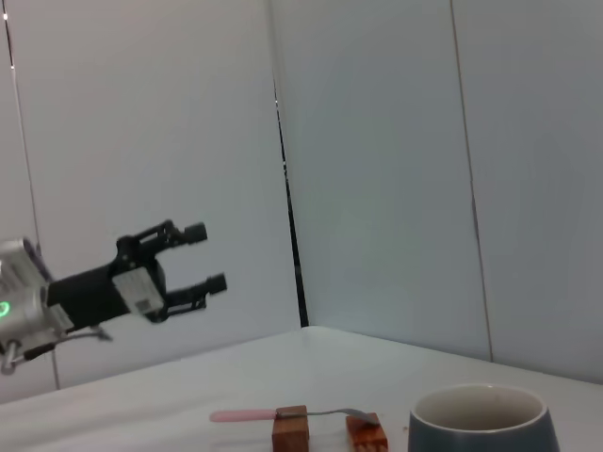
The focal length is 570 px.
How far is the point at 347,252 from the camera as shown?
93.5cm

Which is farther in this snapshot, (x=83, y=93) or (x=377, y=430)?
(x=83, y=93)

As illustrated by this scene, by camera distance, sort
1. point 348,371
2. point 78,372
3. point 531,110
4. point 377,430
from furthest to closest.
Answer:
point 78,372 > point 348,371 > point 531,110 > point 377,430

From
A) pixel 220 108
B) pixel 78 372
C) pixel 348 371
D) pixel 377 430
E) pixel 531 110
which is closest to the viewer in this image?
pixel 377 430

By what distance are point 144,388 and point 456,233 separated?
46.3cm

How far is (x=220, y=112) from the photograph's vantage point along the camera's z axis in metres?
0.972

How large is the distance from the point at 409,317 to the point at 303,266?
275 millimetres

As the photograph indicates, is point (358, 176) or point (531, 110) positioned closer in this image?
point (531, 110)

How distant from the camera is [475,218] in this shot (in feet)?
2.324

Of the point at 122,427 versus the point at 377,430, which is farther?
the point at 122,427

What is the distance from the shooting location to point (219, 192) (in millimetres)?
965

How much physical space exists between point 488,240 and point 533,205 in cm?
7.7

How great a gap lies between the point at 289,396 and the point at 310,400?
33mm

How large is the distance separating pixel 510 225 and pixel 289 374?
0.339 m

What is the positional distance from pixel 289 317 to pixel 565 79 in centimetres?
61.8

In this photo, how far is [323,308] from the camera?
1.016 m

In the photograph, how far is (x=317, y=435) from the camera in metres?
0.549

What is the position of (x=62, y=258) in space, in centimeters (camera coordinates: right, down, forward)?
(-35.7, 4.5, 83.7)

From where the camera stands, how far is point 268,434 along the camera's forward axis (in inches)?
22.29

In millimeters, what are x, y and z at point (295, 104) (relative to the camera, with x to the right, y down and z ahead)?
(-22, -216, 1000)

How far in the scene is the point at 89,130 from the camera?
863mm

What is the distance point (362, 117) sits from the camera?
0.859 metres

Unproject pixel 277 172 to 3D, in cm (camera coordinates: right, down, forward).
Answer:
(-5.5, -9.9, 102.8)
